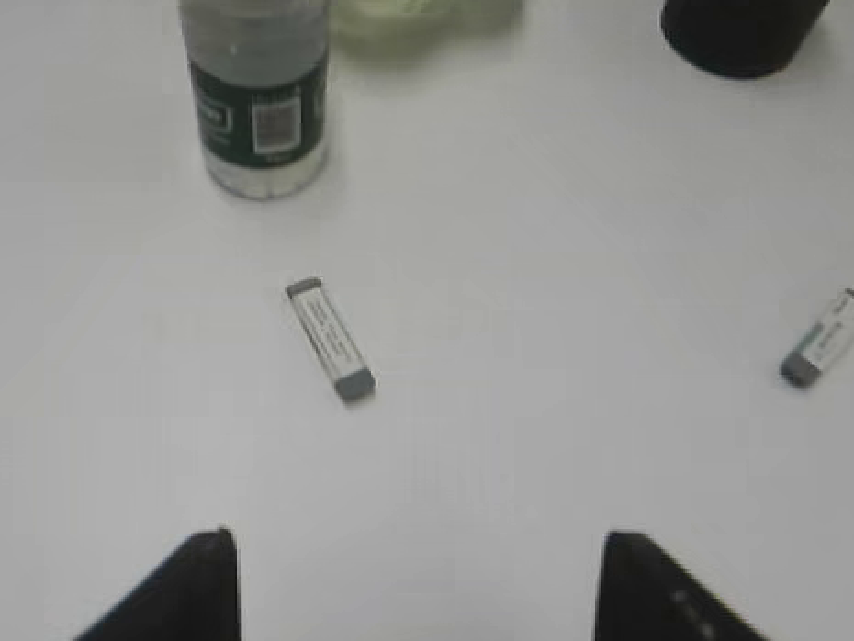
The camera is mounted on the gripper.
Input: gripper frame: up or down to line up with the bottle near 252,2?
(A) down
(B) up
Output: B
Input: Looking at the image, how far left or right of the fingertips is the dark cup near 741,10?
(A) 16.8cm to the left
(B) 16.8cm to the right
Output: B
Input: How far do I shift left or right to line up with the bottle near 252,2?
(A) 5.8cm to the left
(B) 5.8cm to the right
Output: A
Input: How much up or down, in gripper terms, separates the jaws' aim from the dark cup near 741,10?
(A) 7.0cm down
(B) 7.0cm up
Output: B
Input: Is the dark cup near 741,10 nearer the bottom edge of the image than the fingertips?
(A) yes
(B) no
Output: B
